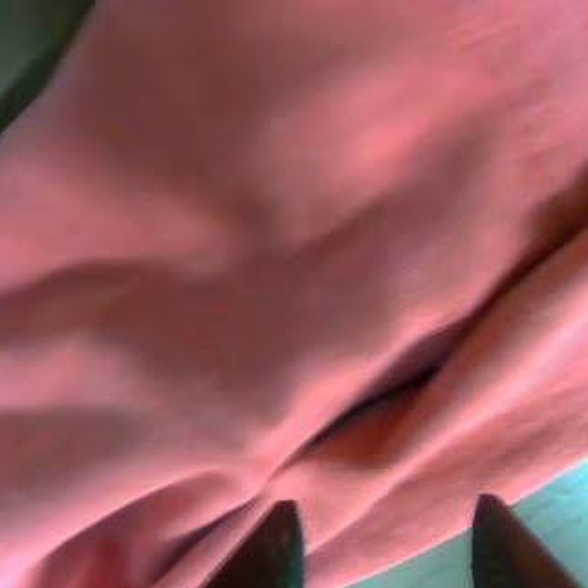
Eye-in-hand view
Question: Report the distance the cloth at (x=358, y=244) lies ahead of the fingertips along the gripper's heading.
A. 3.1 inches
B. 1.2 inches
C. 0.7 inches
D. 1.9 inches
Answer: D

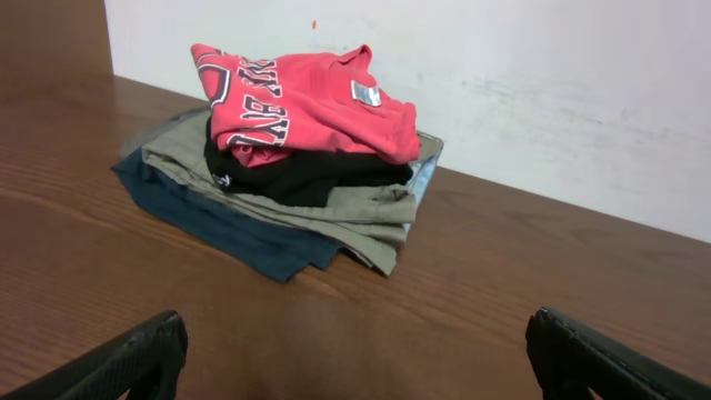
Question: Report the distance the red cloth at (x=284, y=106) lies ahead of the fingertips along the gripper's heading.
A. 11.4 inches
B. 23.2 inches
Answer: A

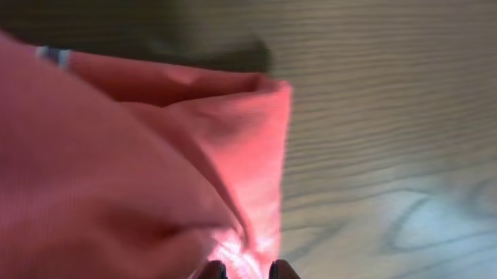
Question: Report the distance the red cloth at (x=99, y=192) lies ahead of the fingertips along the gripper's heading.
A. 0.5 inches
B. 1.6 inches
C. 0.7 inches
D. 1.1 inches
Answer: B

